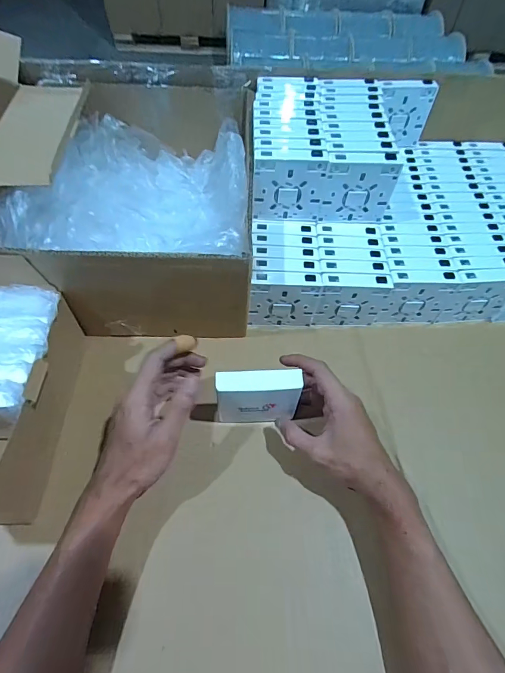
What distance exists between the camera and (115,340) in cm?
47.6

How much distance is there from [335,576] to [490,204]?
0.524m

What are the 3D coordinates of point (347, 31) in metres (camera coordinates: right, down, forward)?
(0.555, -1.779, 2.167)

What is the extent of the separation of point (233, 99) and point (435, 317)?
42.1cm

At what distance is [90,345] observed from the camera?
466mm

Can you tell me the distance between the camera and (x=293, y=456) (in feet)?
1.336

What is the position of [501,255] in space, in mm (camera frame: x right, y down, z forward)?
(322, -104, 479)

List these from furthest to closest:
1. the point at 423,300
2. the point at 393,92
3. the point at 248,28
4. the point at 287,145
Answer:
the point at 248,28
the point at 393,92
the point at 423,300
the point at 287,145

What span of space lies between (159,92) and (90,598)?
2.000 feet

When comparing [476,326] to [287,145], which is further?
[476,326]

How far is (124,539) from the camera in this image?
352 mm

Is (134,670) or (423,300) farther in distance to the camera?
(423,300)

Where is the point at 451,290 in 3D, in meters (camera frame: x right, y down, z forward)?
(0.248, -0.057, 0.462)

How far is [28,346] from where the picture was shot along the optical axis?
35.7 centimetres

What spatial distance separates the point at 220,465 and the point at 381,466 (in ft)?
0.543

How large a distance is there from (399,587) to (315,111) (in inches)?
20.82

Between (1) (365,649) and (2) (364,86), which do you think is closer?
(1) (365,649)

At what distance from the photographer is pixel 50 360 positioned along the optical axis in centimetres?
44.2

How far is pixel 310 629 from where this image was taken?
33.5 cm

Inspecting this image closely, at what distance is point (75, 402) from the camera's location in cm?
43.0

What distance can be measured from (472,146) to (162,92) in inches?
19.43

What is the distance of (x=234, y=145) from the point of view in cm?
44.6

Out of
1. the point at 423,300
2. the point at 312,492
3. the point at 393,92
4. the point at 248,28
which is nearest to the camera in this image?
the point at 312,492
